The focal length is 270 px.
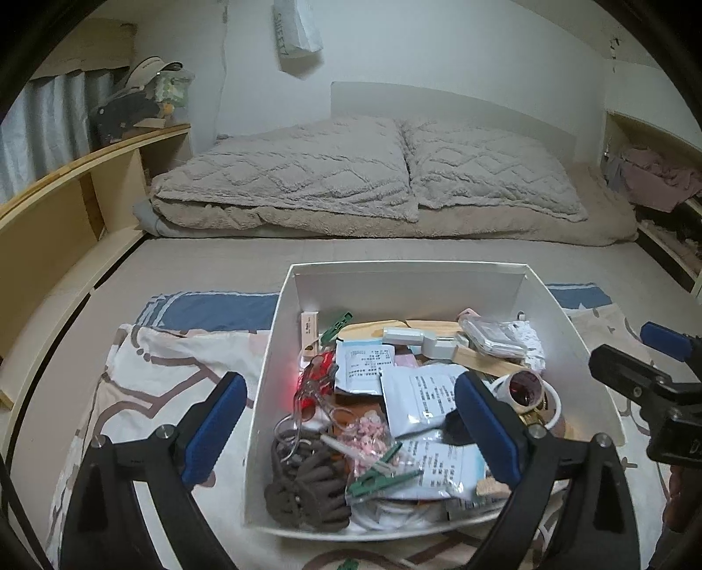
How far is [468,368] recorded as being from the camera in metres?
0.250

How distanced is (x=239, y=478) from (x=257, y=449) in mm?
107

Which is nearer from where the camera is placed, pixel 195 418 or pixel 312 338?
pixel 195 418

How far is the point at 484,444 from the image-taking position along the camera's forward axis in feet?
0.246

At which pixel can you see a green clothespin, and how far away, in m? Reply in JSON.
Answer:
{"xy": [380, 476], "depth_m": 0.155}

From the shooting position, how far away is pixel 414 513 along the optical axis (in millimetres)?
160

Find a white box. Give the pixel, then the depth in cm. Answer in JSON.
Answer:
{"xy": [413, 281], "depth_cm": 31.1}

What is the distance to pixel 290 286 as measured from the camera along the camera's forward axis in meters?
0.288

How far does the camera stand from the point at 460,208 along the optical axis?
62.7cm

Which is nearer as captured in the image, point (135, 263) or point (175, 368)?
point (175, 368)

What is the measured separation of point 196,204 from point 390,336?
58.9 cm

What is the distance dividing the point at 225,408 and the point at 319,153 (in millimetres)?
688

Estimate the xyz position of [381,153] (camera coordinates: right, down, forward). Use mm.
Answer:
(87, -393, 640)

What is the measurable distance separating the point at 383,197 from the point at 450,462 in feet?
1.900

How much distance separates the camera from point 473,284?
312 mm

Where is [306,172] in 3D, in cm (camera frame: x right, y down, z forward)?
(-10.4, -31.6, 60.5)

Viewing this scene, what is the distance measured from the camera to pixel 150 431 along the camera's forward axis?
0.730 feet

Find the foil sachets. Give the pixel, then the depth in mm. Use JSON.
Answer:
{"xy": [424, 395], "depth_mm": 213}

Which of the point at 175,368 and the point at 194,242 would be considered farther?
the point at 194,242

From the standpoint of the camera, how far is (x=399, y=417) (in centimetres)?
20.2
